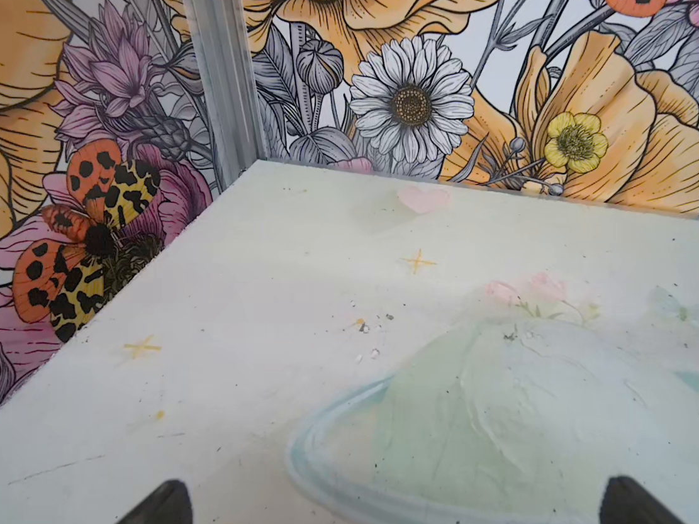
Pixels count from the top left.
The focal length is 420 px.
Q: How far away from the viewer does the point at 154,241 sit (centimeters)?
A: It's 42.1 centimeters away.
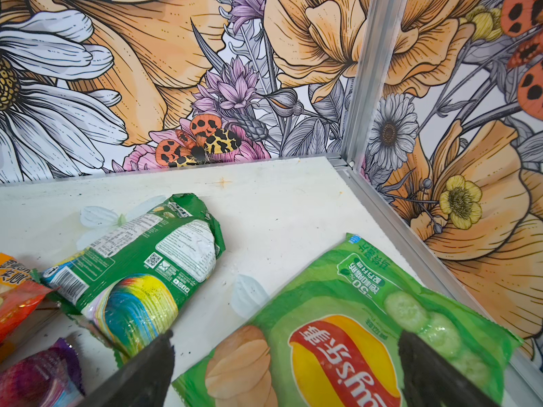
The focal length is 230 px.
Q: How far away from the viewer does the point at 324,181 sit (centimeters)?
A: It's 38.7 centimeters away.
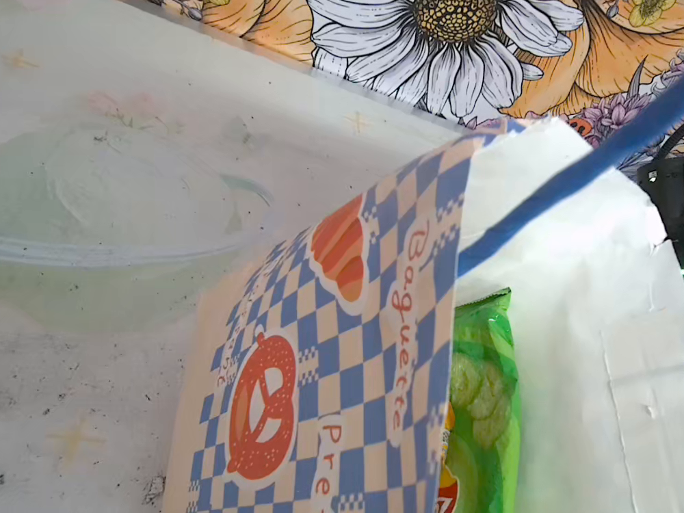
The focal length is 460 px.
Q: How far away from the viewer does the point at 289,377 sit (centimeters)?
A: It's 15.2 centimeters away.
